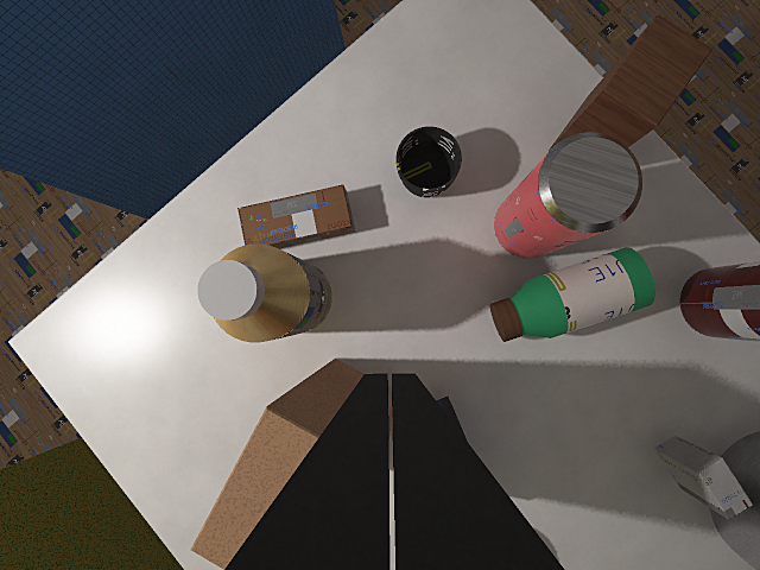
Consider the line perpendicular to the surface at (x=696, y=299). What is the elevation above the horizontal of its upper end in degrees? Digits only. 0
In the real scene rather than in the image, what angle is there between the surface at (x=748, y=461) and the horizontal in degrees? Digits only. 87
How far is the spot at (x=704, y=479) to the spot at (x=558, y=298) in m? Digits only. 0.146
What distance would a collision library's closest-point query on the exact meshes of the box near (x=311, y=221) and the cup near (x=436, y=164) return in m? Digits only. 0.042
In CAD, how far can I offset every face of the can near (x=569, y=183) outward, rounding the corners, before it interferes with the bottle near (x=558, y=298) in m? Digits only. 0.014
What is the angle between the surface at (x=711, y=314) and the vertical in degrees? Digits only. 0
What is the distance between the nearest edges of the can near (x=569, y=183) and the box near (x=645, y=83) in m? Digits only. 0.032
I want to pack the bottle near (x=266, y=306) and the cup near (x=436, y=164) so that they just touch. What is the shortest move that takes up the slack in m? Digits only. 0.091
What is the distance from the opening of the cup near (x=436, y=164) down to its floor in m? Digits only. 0.035
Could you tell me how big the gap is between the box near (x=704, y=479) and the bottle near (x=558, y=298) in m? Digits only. 0.102
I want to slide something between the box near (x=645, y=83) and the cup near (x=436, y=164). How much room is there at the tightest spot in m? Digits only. 0.075
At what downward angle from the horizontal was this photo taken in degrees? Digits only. 86
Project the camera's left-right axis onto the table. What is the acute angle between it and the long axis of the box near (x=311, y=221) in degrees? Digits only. 12
